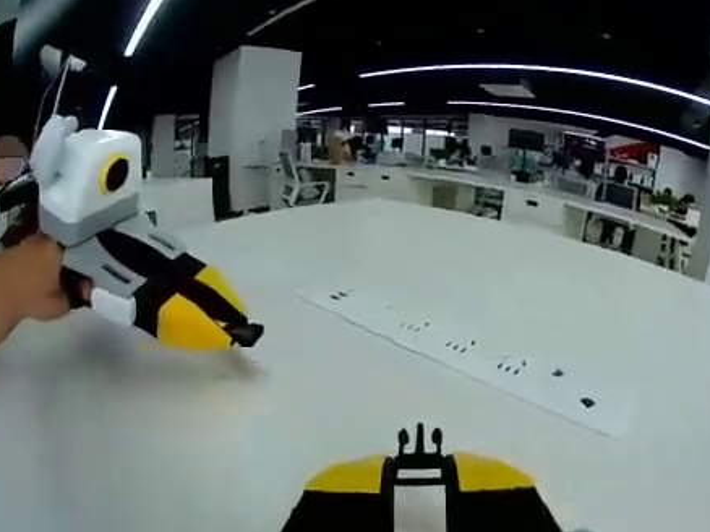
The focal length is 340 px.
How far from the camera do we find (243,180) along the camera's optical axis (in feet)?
15.091

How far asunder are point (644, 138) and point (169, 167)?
7.680 m

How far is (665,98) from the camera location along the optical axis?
2.664 meters

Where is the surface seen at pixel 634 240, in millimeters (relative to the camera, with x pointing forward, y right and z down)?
(2977, 3211, -412)

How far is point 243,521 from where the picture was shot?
0.348 ft

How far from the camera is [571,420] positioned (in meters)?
0.151

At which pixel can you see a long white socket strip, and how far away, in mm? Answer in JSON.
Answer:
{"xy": [469, 352], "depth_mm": 228}

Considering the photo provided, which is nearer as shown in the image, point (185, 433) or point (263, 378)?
point (185, 433)

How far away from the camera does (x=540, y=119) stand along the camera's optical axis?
4.351m

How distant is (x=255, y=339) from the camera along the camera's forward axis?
0.202 m

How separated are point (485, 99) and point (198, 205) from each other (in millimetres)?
4405

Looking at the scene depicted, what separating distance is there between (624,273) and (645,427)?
1.349ft

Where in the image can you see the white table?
(680, 524)

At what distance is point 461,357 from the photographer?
222mm

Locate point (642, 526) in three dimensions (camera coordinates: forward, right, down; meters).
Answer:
(0.074, 0.123, 0.114)

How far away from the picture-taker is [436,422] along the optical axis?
163 mm

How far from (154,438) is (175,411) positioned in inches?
0.98

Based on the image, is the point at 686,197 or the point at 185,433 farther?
the point at 686,197

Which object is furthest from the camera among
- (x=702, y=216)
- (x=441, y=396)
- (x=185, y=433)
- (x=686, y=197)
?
(x=686, y=197)
